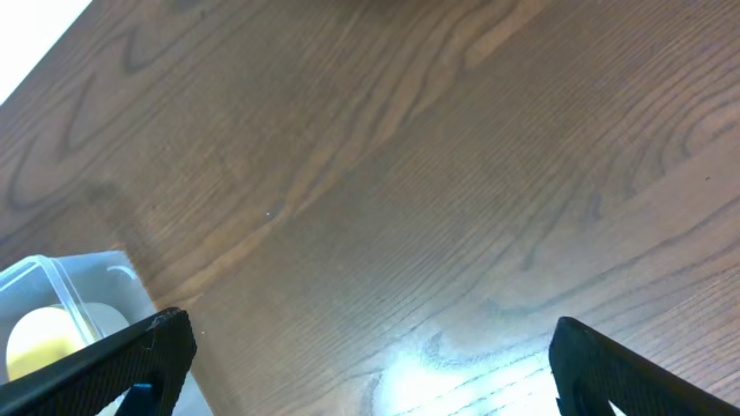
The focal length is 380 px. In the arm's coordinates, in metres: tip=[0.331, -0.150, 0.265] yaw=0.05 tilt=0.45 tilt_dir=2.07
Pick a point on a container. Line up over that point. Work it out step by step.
Container: at (88, 283)
Spot straight below the gripper: (425, 235)
Offset right in the picture: about -0.339 m
Offset up in the picture: about -0.054 m
Picture right, in the arm's axes = (cos(yaw), sin(yaw)) = (cos(0.05), sin(0.05)) = (0.999, 0.050)
Picture up, in the arm's axes = (-sin(yaw), cos(yaw)) = (-0.050, 0.999)
Move = offset right * picture right + offset up * picture up = -0.339 * (0.999, 0.050) + (-0.054) * (-0.050, 0.999) = (-0.336, -0.071) m
Goal = tip + move = (0.331, -0.150) + (-0.336, -0.071) = (-0.005, -0.221) m
Length of the move = sqrt((-0.336)^2 + (-0.071)^2) = 0.343 m
Lined up to begin with (within 0.02 m)? 0.343 >= 0.02, so no
